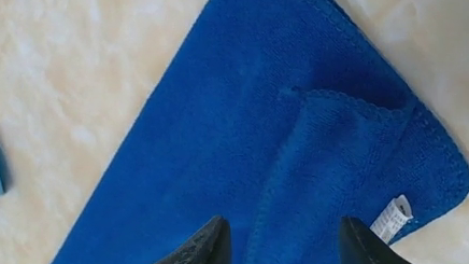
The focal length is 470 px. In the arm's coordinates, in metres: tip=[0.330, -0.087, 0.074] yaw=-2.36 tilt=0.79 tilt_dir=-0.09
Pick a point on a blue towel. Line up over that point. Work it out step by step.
Blue towel: at (284, 135)
Where the gripper would land: (357, 180)
Gap right in the picture ~ -0.040 m
Gap up in the picture ~ 0.013 m
Picture right, in the arm's axes = (cos(yaw), sin(yaw)) = (cos(-2.36), sin(-2.36)) = (-0.710, -0.704)
Picture up, in the arm's axes = (-sin(yaw), cos(yaw)) = (0.704, -0.710)
Move = gap right * picture right + gap up * picture up = -0.040 * (-0.710, -0.704) + 0.013 * (0.704, -0.710) = (0.038, 0.019) m
Target = tip + move = (0.330, -0.087) + (0.038, 0.019) = (0.368, -0.068) m
Length of the move = sqrt(0.038**2 + 0.019**2) = 0.042 m
Lined up to begin with (within 0.02 m)? 0.042 >= 0.02, so no
